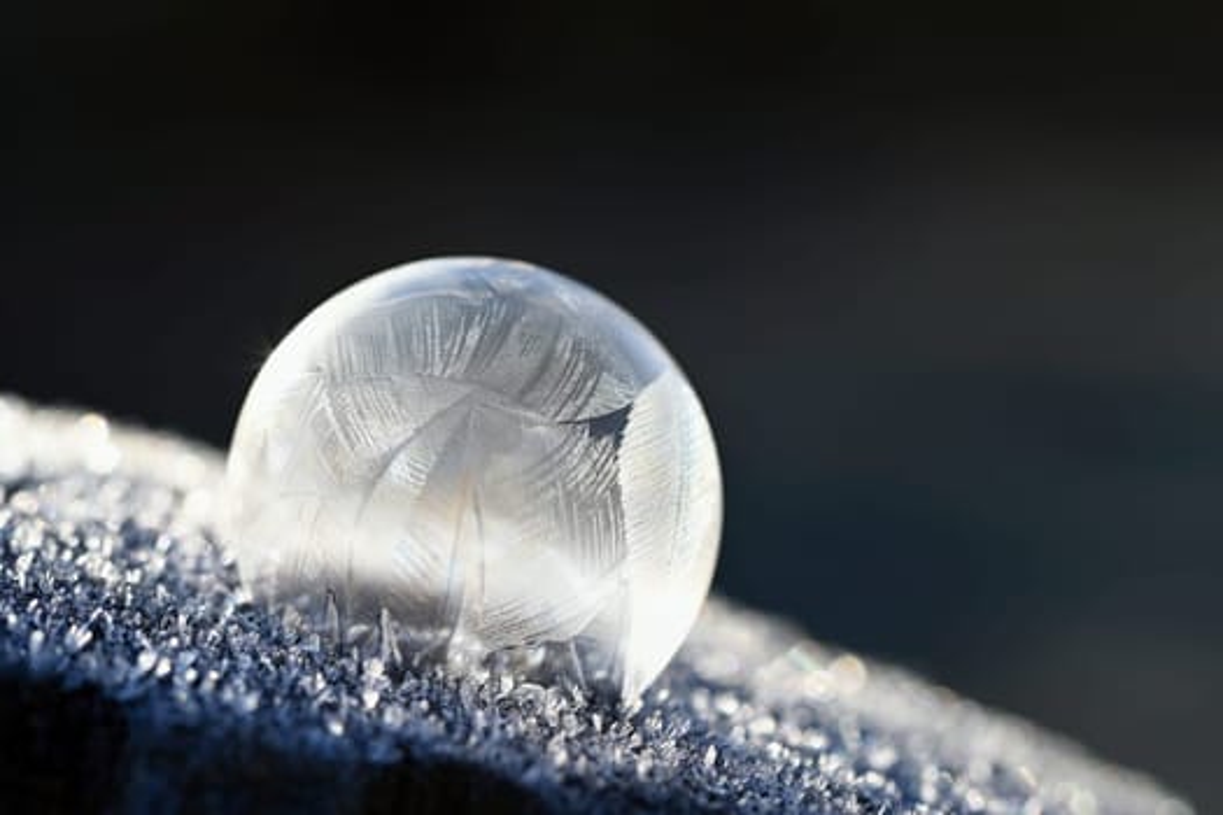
**Verify: width of the transparent sphere at column 483, row 469 > 3.2 inches?
A: No B: Yes**
A

**What's the depth of the transparent sphere at column 483, row 469 in this frame?
A: 3 inches B: 4 inches C: 7 inches**
C

